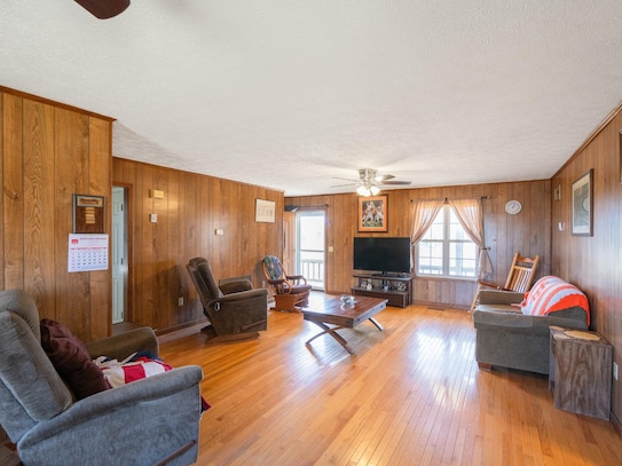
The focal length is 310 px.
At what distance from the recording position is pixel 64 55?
5.29ft

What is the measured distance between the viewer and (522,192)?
5.13 meters

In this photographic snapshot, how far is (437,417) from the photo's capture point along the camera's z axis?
7.60 ft

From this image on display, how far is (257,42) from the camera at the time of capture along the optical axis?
1479mm

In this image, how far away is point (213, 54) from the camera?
158 centimetres

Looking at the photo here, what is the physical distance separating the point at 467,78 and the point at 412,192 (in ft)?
14.3

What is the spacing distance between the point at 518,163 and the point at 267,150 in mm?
3135

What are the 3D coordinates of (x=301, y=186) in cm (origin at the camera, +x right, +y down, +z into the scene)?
(-17, -88, 583)

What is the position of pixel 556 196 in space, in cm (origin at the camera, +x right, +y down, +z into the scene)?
(356, -53, 446)

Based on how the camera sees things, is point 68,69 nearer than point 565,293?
Yes

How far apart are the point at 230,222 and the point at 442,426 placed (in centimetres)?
415

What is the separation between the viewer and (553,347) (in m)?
2.53

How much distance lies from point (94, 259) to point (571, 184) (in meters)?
4.90

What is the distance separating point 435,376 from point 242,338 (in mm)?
2336

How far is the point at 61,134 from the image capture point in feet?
7.27

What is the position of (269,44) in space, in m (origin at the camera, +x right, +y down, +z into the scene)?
(-0.20, -0.90, 1.49)

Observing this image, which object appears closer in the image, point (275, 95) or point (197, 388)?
point (197, 388)

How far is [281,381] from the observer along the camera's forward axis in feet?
9.42

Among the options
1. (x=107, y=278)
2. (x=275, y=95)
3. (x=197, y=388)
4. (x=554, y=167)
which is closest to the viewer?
(x=197, y=388)

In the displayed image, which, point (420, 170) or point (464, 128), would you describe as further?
point (420, 170)

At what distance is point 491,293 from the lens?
4168 mm

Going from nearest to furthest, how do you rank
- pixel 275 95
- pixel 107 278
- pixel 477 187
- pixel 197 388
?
pixel 197 388 → pixel 275 95 → pixel 107 278 → pixel 477 187

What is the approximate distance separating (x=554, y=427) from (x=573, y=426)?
0.49ft
